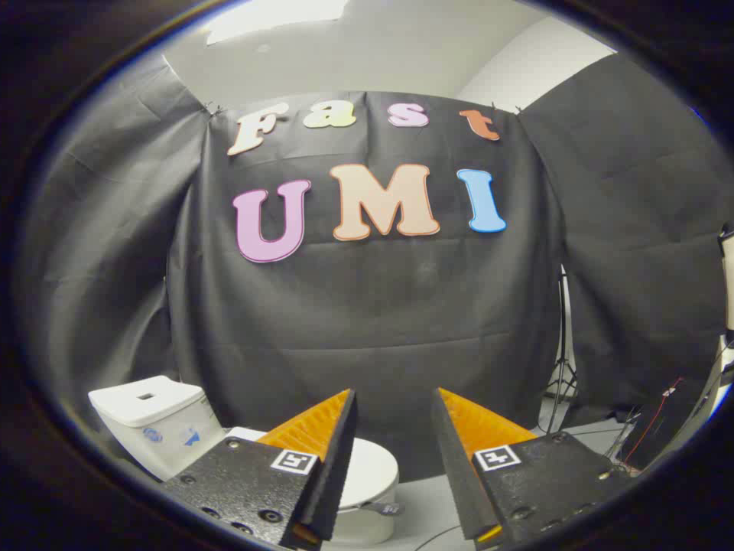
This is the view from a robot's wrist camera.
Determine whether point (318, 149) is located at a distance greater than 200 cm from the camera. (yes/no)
No.

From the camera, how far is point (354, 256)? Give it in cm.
75.3 cm.

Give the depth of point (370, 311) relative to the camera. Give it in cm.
72.5 cm.

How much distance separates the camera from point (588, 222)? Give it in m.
0.658 m.

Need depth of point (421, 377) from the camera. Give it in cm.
68.6 cm.

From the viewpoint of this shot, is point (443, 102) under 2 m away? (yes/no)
Yes.

